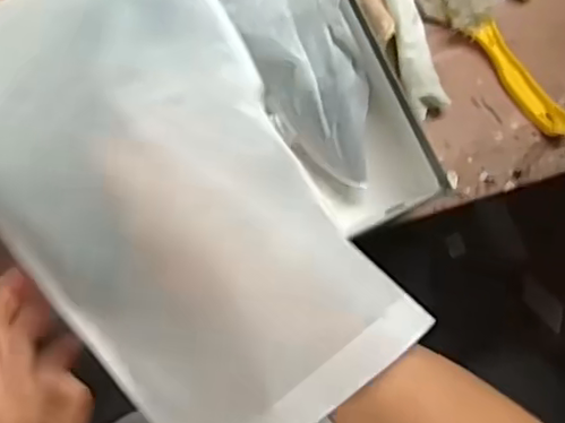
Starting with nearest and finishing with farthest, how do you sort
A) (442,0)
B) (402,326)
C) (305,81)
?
(402,326) → (305,81) → (442,0)

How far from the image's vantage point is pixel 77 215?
353 millimetres

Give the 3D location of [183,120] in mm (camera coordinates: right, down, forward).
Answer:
(-53, -48, 366)

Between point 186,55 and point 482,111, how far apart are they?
37.3 cm

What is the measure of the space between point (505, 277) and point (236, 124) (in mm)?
1094

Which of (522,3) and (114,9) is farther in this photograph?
(522,3)

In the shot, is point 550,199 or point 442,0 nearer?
point 442,0

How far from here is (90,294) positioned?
369 millimetres

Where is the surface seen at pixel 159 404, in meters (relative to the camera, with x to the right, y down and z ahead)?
(-0.067, 0.105, 0.373)

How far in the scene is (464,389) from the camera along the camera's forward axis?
38.2 cm

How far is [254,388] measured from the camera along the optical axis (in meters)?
0.357

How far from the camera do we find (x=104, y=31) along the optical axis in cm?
38.0

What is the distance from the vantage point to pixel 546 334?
1313 mm

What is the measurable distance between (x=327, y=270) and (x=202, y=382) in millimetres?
89

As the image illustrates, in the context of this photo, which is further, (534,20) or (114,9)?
(534,20)

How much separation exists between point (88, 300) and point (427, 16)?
17.64 inches

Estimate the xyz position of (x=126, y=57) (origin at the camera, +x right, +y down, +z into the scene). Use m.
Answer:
(-0.086, -0.085, 0.378)

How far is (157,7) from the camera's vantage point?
0.407 meters

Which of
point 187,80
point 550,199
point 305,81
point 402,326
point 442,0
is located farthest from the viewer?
point 550,199

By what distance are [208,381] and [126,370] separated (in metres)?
0.047

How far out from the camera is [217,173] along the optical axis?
14.43 inches

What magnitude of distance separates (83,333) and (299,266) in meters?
0.124

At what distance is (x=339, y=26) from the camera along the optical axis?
0.585 meters
